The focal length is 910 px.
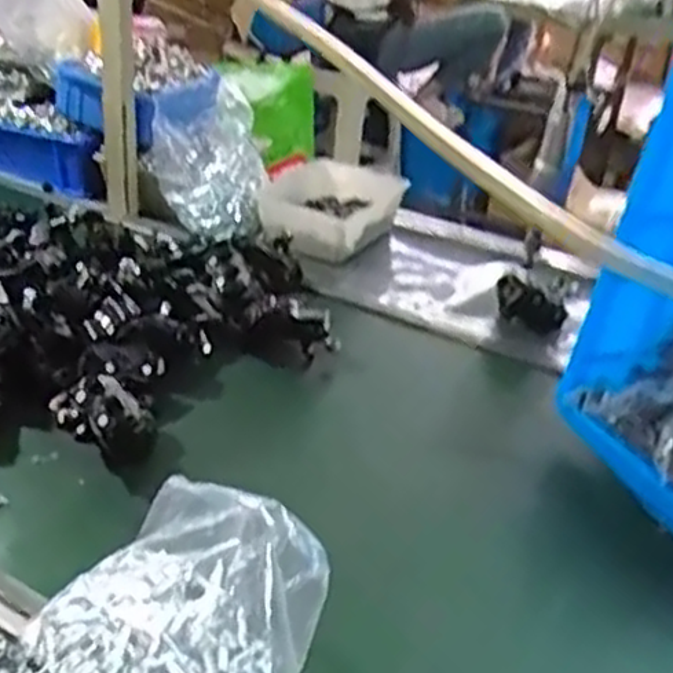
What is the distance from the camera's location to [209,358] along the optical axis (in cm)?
104.5

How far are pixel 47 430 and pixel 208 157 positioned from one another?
0.59m

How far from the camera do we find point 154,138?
1.36 m

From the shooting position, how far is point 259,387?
99.2 cm

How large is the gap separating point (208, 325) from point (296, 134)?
1.06 m

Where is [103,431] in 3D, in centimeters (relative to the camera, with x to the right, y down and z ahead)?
(-21.3, 8.7, 81.7)

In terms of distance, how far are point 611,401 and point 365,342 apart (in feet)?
0.98

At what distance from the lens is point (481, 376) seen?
1.10m

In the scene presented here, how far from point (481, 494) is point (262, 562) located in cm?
30.3

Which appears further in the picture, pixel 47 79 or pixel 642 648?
pixel 47 79

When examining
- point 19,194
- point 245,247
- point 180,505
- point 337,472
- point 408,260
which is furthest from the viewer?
point 408,260

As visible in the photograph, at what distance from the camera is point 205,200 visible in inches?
51.30

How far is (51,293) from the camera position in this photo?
1.02m

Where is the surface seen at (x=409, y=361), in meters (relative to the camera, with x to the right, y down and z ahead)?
(0.085, 0.030, 1.088)

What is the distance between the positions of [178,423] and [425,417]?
0.27 metres

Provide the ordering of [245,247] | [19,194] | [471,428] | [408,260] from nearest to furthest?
[471,428] < [245,247] < [19,194] < [408,260]

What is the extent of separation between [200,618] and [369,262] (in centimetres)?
77.8

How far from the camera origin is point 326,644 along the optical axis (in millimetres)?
685

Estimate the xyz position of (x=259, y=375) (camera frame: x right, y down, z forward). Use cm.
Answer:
(-8.7, 4.3, 101.3)

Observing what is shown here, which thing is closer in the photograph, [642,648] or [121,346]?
[642,648]

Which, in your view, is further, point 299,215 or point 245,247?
point 299,215

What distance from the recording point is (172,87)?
1.38 m

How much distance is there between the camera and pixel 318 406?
0.98 metres
